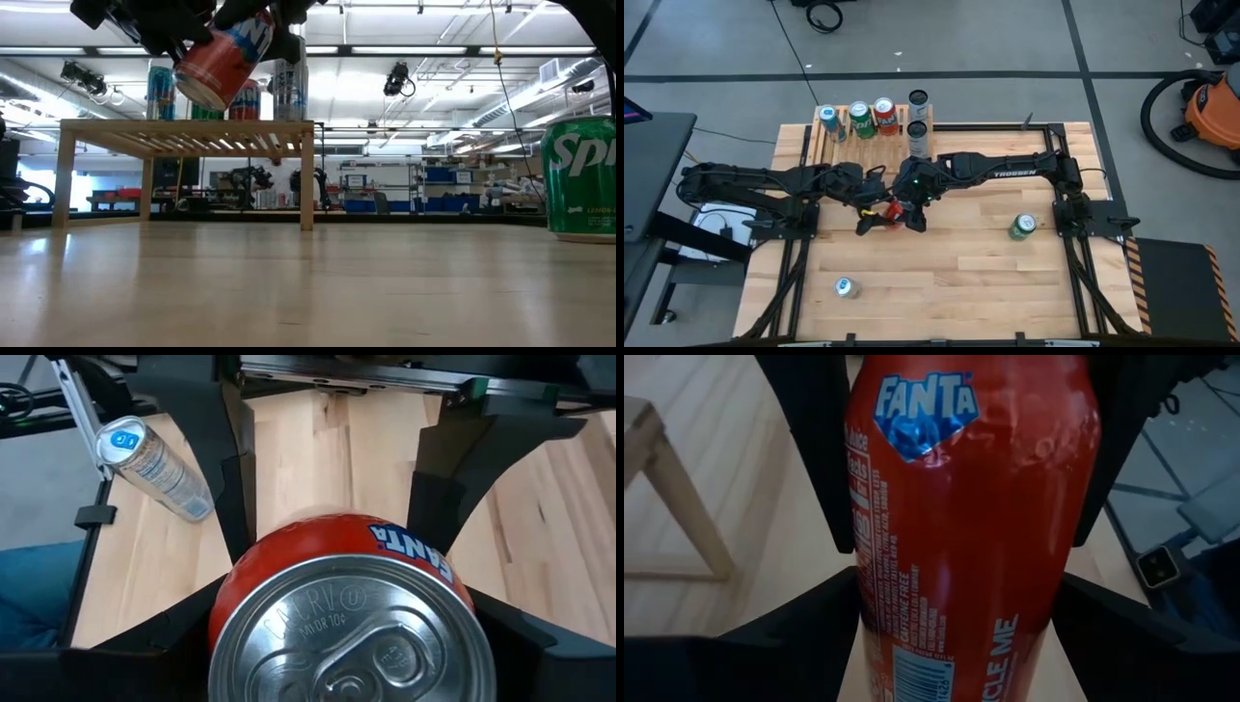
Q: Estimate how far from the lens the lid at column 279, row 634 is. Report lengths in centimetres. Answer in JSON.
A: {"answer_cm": 6.4}
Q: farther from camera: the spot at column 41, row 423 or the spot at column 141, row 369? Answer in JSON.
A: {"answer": "spot at column 41, row 423"}
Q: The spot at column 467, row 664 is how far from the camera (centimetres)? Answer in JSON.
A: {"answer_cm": 6.3}
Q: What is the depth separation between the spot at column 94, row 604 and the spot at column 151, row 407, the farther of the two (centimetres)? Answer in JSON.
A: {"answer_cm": 9.2}
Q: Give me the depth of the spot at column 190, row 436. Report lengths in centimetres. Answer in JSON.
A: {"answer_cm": 10.5}
